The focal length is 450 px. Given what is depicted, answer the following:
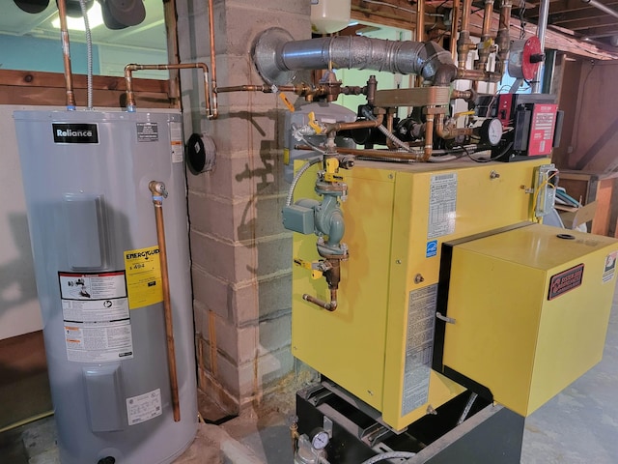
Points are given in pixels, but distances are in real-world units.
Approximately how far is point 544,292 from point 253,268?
1.12 meters

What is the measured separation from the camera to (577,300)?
96cm

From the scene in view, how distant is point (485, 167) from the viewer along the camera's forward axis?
1042 mm

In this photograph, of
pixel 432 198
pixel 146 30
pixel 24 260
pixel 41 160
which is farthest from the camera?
pixel 146 30

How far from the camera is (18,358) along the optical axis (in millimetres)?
1771

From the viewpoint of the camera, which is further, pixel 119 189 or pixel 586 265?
pixel 119 189

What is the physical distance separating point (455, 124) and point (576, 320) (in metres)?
0.54

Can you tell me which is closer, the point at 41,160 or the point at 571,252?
the point at 571,252

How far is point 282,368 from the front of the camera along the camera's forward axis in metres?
1.96

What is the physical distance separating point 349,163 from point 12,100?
4.14 ft

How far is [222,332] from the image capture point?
6.11ft

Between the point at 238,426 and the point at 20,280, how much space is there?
1.00m

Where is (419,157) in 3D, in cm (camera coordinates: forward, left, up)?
(104, -25, 17)

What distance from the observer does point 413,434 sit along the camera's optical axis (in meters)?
1.38

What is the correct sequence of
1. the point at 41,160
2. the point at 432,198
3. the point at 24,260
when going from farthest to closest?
the point at 24,260
the point at 41,160
the point at 432,198

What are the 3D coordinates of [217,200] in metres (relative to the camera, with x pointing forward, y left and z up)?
(1.72, 0.35, 0.12)

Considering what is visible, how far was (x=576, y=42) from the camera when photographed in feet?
12.7

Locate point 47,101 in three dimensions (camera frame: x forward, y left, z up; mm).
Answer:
(1594, 922, 462)

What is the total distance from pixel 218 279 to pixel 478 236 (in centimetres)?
109

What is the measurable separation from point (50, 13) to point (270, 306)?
7.75ft

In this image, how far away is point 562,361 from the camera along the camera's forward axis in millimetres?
975

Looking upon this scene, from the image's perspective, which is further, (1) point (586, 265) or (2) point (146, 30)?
(2) point (146, 30)

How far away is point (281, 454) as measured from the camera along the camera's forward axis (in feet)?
5.50
